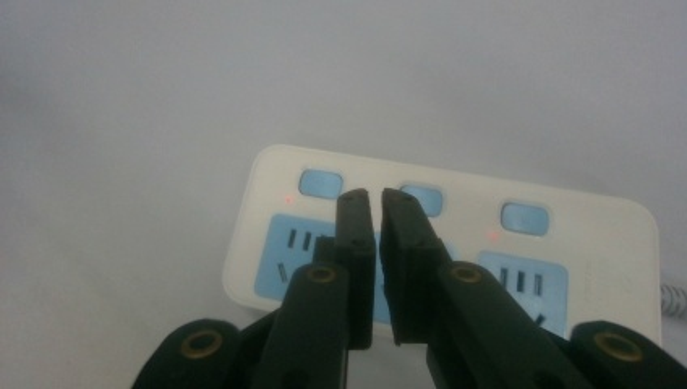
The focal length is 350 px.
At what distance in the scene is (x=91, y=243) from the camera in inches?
7.18

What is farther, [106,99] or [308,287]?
[106,99]

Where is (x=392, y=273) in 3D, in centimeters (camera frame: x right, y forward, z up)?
(1.2, 8.2, -1.8)

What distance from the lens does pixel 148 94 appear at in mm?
205

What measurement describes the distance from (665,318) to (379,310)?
0.13 metres

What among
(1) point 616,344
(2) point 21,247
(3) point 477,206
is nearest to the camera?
(1) point 616,344

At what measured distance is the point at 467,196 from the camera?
0.14m

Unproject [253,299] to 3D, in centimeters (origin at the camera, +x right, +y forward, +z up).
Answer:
(-3.5, 14.0, -4.2)

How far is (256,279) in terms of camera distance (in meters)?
0.14

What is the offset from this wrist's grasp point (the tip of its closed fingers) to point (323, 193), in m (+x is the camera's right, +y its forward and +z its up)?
(-0.017, 0.037, 0.007)

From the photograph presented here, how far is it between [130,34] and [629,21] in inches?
11.59

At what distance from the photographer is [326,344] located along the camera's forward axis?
5.3 centimetres

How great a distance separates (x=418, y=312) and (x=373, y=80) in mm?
151

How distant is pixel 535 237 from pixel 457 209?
0.03 m

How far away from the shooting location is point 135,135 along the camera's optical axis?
7.81 inches

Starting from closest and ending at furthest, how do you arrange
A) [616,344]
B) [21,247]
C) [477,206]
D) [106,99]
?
[616,344], [477,206], [21,247], [106,99]

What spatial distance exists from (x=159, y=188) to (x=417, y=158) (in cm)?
13.8

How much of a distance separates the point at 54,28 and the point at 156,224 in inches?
6.11

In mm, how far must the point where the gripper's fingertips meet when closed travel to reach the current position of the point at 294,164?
56

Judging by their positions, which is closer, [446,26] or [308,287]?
[308,287]

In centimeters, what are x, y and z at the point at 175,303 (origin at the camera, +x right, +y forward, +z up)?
(-8.1, 17.1, -5.4)

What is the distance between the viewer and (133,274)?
17.6 cm

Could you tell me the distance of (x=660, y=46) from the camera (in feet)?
0.63

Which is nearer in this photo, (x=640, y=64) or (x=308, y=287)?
(x=308, y=287)

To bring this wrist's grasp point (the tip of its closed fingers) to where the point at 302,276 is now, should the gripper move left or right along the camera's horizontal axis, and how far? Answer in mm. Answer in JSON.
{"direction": "left", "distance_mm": 17}

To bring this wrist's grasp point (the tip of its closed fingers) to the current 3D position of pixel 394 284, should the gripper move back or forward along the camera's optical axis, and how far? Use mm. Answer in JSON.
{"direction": "back", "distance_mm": 31}

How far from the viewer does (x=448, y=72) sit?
0.20 m
